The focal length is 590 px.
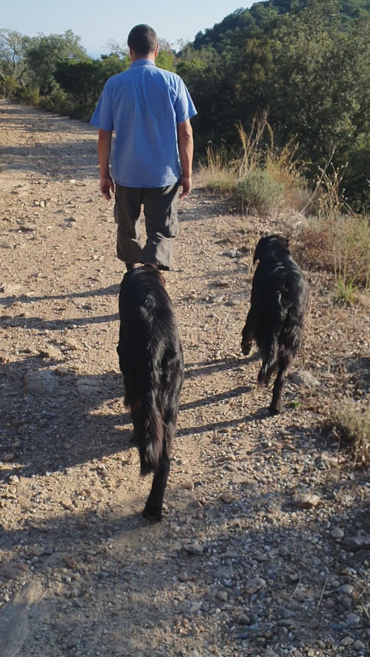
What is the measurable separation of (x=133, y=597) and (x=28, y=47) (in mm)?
43198

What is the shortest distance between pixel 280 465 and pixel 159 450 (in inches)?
34.7

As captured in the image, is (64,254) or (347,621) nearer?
(347,621)

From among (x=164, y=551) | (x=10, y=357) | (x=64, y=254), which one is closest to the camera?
(x=164, y=551)

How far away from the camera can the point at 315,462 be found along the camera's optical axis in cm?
331

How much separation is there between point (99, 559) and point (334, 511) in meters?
1.19

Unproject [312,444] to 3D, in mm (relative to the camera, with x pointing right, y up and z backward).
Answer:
(752, -683, -3463)

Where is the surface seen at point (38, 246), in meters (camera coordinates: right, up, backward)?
(-1.63, 0.91, -6.52)

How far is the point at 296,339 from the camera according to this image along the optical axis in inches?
144

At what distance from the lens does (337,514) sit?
116 inches

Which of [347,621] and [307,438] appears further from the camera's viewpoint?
[307,438]

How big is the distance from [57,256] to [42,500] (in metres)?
3.70

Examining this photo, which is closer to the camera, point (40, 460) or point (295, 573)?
point (295, 573)

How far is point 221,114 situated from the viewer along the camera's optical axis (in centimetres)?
1230

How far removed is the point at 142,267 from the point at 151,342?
732 mm

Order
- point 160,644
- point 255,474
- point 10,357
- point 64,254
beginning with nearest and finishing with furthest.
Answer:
point 160,644
point 255,474
point 10,357
point 64,254

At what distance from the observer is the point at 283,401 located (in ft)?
12.7

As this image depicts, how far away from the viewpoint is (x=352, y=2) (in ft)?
92.9

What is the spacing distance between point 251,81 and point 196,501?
35.6 ft

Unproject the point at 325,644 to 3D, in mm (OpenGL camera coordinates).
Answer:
(546, -1227, -2281)

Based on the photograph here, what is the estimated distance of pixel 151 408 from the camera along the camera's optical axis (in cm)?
277

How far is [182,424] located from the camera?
3.72 meters

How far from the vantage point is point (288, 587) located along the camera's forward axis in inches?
100
